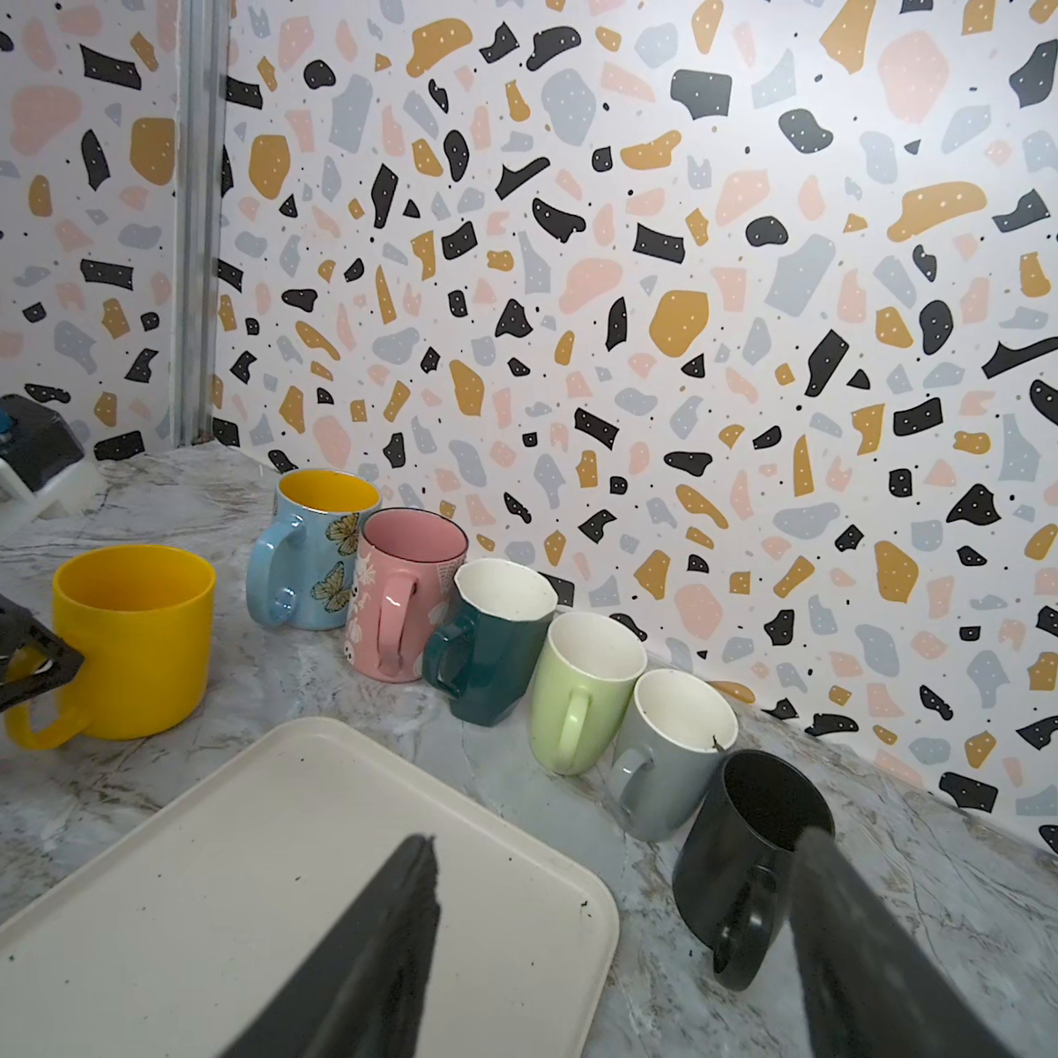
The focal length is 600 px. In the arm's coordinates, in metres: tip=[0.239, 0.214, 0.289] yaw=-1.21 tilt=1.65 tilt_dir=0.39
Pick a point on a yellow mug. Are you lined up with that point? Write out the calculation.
Yellow mug: at (137, 633)
Going straight down, the gripper lands: below the picture
Offset right in the picture ≈ -0.241 m
Offset up in the picture ≈ 0.239 m
Picture right, in the arm's axes = (cos(yaw), sin(yaw)) = (cos(-1.21), sin(-1.21)) = (0.353, -0.936)
Picture up, in the arm's axes = (-sin(yaw), cos(yaw)) = (0.936, 0.353)
Move = offset right · picture right + offset up · picture up = -0.241 · (0.353, -0.936) + 0.239 · (0.936, 0.353) = (0.139, 0.310) m
Target = tip + move = (0.239, 0.214) + (0.139, 0.310) = (0.378, 0.524) m
Distance to move = √(0.139² + 0.310²) = 0.340 m
Lined up (within 0.02 m)? 0.340 ≥ 0.02, so no
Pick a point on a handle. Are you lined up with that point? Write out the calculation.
Handle: at (748, 927)
Going straight down, the gripper lands: below the picture
Offset right in the picture ≈ 0.142 m
Offset up in the picture ≈ 0.164 m
Picture right, in the arm's axes = (cos(yaw), sin(yaw)) = (cos(-1.21), sin(-1.21)) = (0.353, -0.936)
Picture up, in the arm's axes = (-sin(yaw), cos(yaw)) = (0.936, 0.353)
Move = offset right · picture right + offset up · picture up = 0.142 · (0.353, -0.936) + 0.164 · (0.936, 0.353) = (0.204, -0.075) m
Target = tip + move = (0.239, 0.214) + (0.204, -0.075) = (0.443, 0.139) m
Distance to move = √(0.204² + (-0.075)²) = 0.217 m
Lined up (within 0.02 m)? 0.217 ≥ 0.02, so no
